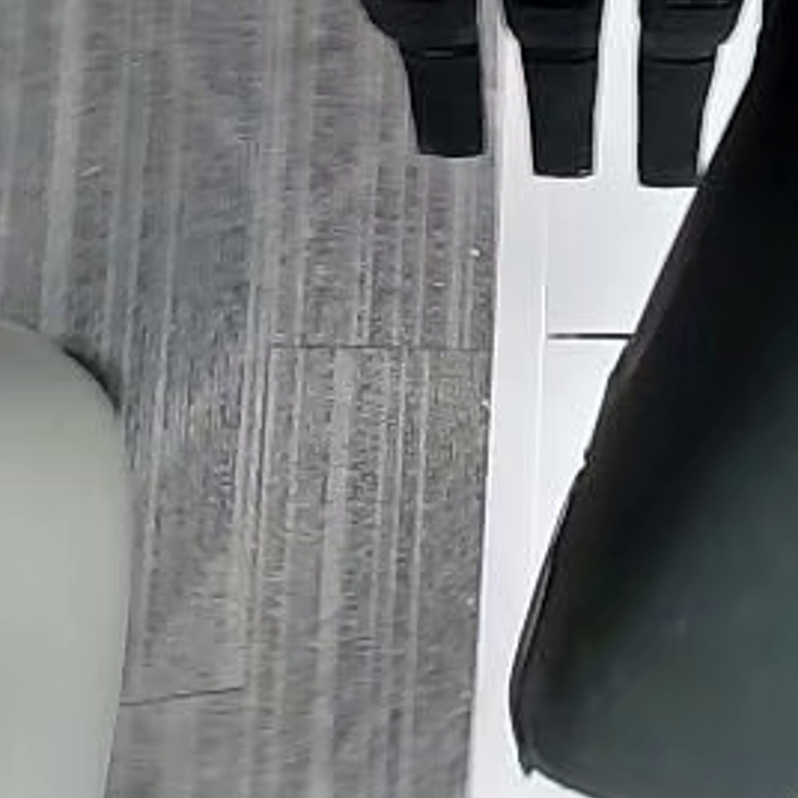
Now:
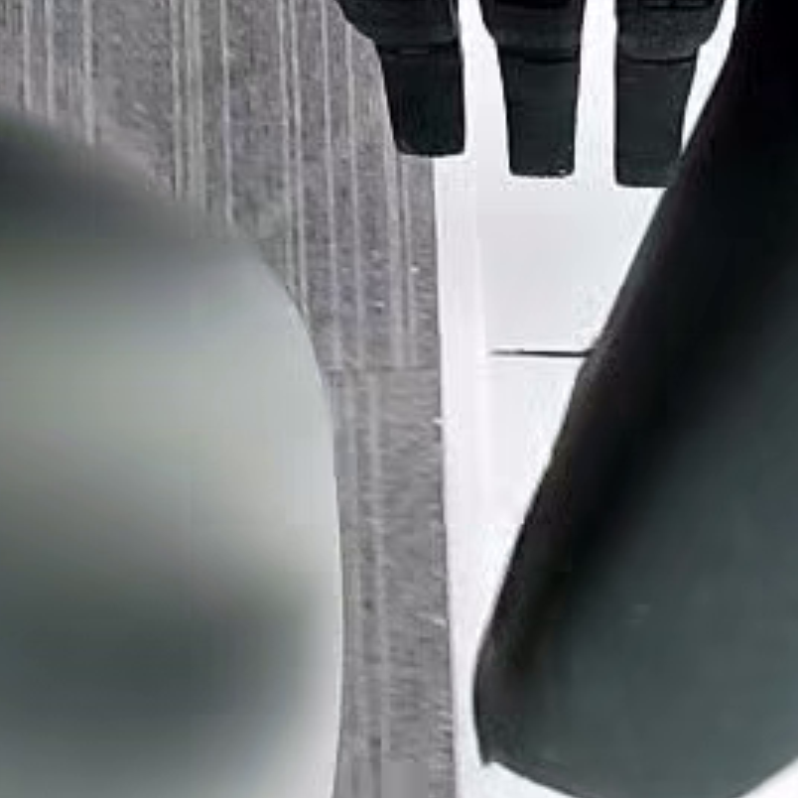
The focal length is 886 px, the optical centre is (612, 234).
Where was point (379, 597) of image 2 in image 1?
[415, 572]
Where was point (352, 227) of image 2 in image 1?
[420, 207]
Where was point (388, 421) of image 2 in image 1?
[438, 399]
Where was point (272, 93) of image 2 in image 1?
[353, 71]
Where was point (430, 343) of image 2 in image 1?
[481, 327]
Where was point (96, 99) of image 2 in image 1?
[187, 62]
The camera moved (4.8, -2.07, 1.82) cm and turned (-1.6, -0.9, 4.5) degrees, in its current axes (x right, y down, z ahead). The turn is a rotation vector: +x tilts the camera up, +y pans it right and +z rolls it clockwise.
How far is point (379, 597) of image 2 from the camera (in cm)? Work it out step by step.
In image 1: (415, 572)
Lens distortion: small
With the camera's turn undone = (415, 572) rotated by (1.6, 0.9, -4.5) degrees = (457, 557)
Shift in x = 457 - 379 = 78 px
Pixels from centre = 457 - 612 = -155 px
Depth = (focal length * move right - pixels from centre * move ahead) / shift = (886 * 4.8 - (-155) * 1.82) / 78 = (4252.8 - (-282.1)) / 78 = 4534.9 / 78 = 58.1 cm
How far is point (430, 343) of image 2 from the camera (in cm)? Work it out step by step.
In image 1: (481, 327)
Lens distortion: small
With the camera's turn undone = (481, 327) rotated by (1.6, 0.9, -4.5) degrees = (502, 311)
Shift in x = 502 - 430 = 72 px
Pixels from centre = 502 - 612 = -110 px
Depth = (focal length * move right - pixels from centre * move ahead) / shift = (886 * 4.8 - (-110) * 1.82) / 72 = (4252.8 - (-200.2)) / 72 = 4453 / 72 = 61.8 cm
